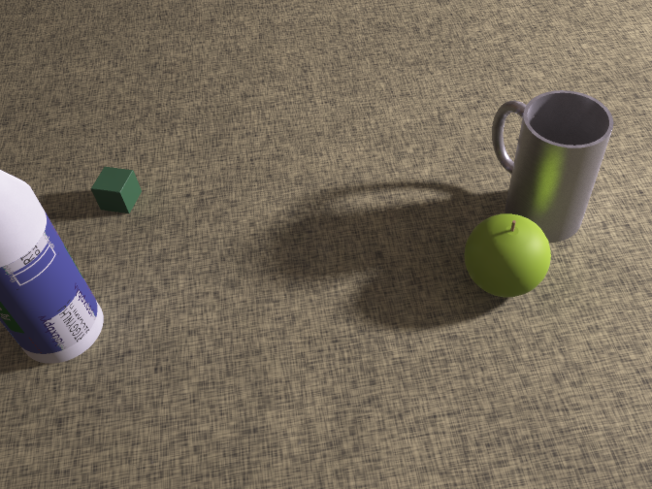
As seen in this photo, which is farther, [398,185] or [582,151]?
[398,185]

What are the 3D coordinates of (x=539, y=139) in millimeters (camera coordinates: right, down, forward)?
(161, -79, 513)

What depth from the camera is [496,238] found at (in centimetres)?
52.1

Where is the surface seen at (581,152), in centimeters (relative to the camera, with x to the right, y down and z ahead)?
(19.0, -6.8, 50.8)

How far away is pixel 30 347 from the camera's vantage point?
53.3 centimetres

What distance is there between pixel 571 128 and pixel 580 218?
0.251ft

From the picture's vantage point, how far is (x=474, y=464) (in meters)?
0.473

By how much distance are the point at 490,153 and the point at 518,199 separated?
4.03 inches

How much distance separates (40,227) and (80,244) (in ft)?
0.532

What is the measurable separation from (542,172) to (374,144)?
0.651ft

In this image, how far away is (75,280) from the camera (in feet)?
1.704

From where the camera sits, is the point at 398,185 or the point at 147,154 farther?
the point at 147,154

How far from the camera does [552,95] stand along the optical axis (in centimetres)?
54.6

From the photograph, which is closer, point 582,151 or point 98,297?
point 582,151

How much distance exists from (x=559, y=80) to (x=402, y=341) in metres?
0.364

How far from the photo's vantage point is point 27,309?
1.617 ft

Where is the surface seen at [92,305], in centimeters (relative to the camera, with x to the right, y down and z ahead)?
(-18.5, 4.8, 55.1)

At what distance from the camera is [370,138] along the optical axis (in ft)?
2.261

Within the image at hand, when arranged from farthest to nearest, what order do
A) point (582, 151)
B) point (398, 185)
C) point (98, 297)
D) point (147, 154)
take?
point (147, 154) → point (398, 185) → point (98, 297) → point (582, 151)

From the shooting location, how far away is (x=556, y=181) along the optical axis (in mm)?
533

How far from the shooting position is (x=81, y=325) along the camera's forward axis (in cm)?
53.8

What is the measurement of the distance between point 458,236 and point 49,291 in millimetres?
333

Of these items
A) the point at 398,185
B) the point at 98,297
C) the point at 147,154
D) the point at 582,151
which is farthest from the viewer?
the point at 147,154
